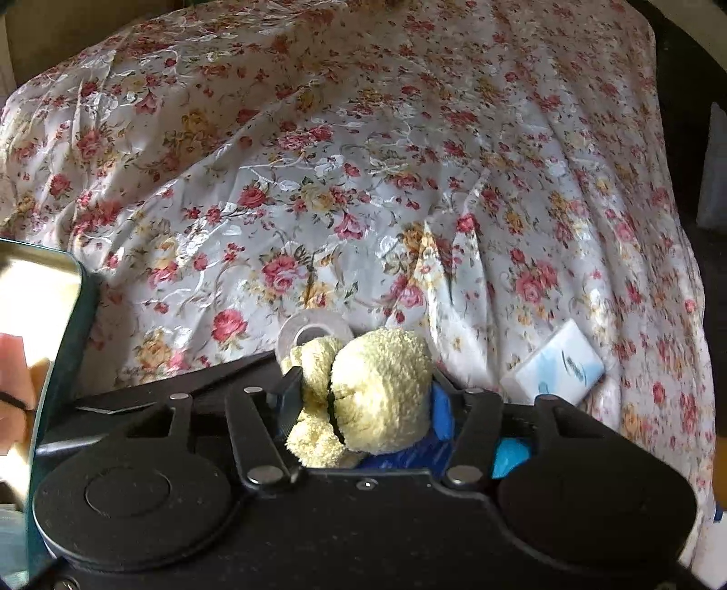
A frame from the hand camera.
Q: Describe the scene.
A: A black two-jawed gripper is over a surface covered with white fabric patterned with red, pink and yellow flowers. A pale yellow fuzzy object is between the jaws, with some blue items behind it and a small white and light blue item to the right. Part of a dark green-edged container shows at the left.
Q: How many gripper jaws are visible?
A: Two black gripper jaws are visible.
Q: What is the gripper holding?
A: It appears to be holding a pale yellow fuzzy object, like a soft toy, between its jaws.
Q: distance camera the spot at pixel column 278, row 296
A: 23 cm
